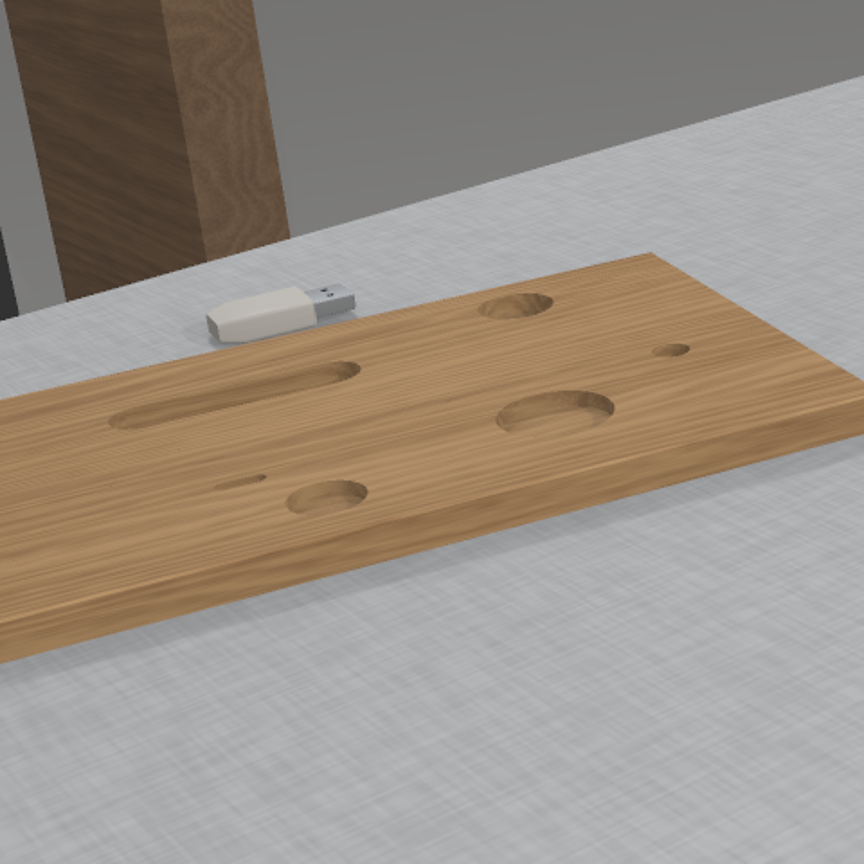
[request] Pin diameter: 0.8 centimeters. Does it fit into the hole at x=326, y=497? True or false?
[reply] true
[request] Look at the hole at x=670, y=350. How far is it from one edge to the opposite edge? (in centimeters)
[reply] roughly 0.9 centimeters
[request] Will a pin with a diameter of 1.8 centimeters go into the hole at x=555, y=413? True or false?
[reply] true
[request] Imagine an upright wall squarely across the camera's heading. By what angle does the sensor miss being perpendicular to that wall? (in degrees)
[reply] roughly 68°
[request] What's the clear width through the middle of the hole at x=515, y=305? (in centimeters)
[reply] roughly 2.0 centimeters
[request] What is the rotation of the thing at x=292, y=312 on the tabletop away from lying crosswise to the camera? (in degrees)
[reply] roughly 21°
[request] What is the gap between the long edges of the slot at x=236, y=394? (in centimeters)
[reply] roughly 1.5 centimeters
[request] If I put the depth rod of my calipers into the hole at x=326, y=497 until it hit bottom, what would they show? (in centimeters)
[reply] roughly 0.4 centimeters
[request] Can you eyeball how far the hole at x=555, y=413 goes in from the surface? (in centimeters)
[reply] roughly 0.4 centimeters
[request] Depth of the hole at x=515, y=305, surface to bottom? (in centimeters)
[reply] roughly 0.6 centimeters
